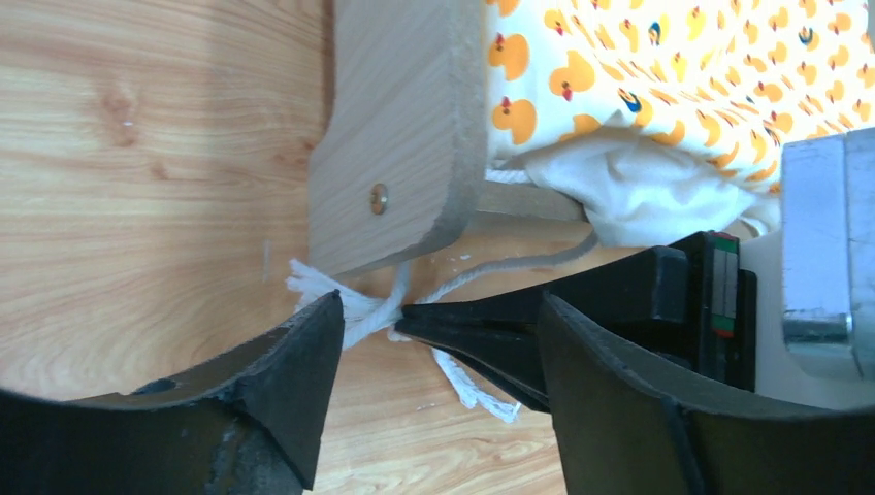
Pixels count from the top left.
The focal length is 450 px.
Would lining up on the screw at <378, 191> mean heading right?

nope

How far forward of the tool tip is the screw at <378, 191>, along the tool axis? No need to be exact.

0.05 m

